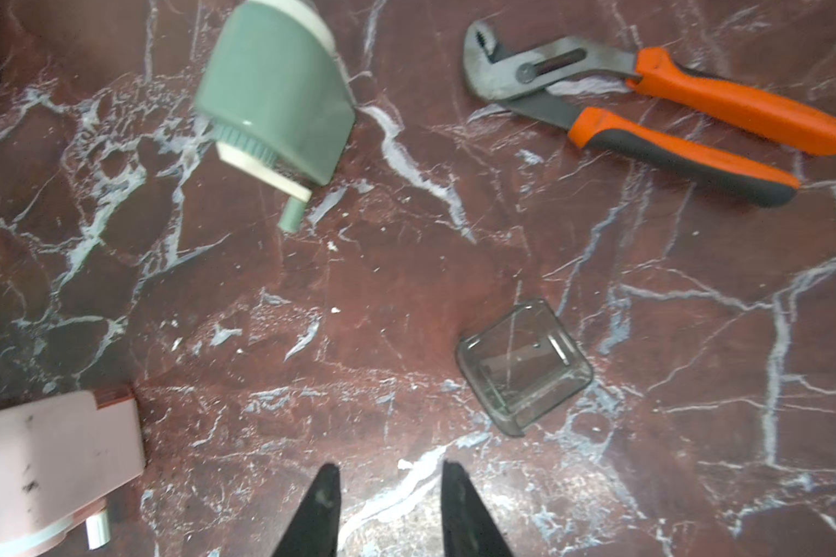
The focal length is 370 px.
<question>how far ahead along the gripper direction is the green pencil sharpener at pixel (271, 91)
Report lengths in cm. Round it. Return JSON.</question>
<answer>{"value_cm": 13}</answer>
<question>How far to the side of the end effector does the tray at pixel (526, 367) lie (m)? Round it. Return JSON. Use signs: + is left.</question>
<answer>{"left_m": -0.08}</answer>
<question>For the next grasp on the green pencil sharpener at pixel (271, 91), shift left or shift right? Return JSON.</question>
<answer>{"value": "left"}</answer>
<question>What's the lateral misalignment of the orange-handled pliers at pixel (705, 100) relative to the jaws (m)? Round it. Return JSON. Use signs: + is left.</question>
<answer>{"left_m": -0.17}</answer>
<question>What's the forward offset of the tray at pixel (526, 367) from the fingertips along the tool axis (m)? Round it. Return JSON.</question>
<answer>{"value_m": 0.11}</answer>
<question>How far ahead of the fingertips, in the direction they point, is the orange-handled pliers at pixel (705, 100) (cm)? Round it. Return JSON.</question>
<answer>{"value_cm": 15}</answer>
